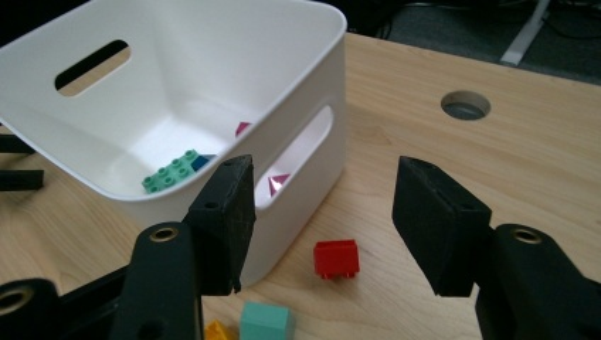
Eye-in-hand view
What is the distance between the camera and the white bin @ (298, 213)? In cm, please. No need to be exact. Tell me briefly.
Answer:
23 cm from the camera.
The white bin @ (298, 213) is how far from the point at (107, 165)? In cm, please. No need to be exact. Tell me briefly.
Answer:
approx 24 cm
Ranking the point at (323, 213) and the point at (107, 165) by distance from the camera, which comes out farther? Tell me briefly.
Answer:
The point at (107, 165), by depth.
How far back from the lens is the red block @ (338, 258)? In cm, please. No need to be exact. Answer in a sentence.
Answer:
The camera is 22 cm from the red block @ (338, 258).
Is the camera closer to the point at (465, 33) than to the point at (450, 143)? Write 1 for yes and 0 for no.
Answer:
0
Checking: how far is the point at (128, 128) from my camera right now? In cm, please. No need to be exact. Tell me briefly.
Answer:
Looks like 36 cm.
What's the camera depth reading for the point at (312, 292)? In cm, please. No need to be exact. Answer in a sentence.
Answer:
That's 24 cm.
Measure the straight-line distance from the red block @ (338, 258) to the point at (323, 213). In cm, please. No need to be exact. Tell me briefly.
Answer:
6 cm or so.
